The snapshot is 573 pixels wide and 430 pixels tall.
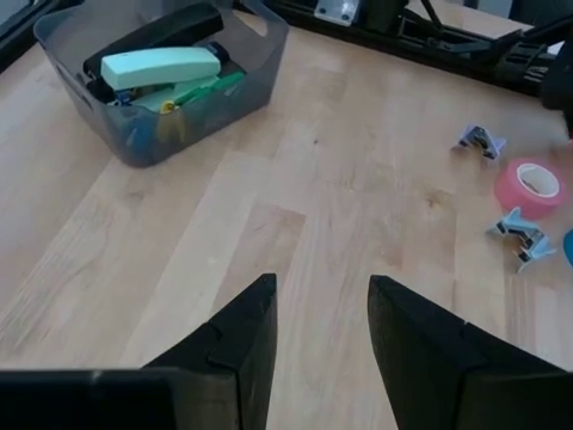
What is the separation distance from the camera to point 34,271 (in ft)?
0.95

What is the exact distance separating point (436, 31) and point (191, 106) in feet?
1.15

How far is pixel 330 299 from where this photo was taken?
0.31 m

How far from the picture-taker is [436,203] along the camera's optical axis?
1.244ft

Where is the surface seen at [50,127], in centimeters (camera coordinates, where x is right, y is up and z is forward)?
(-22.6, 8.4, 36.8)

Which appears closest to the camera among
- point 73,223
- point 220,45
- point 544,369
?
point 544,369

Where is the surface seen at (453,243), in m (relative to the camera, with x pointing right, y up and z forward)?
(0.153, -0.026, 0.356)

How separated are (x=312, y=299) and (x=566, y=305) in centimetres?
22.7

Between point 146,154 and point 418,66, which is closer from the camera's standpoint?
point 146,154

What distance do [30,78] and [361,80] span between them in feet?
1.20

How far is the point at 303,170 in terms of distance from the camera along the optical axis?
38.1cm

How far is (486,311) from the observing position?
32.3cm

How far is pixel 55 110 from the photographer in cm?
38.0

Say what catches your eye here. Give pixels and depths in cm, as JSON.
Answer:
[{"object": "pale green stapler", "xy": [159, 63], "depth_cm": 35.6}]

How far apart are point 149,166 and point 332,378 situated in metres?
0.24

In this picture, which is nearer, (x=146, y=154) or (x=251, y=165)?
(x=146, y=154)

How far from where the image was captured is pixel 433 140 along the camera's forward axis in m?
0.43

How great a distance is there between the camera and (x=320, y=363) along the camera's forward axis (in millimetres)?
282
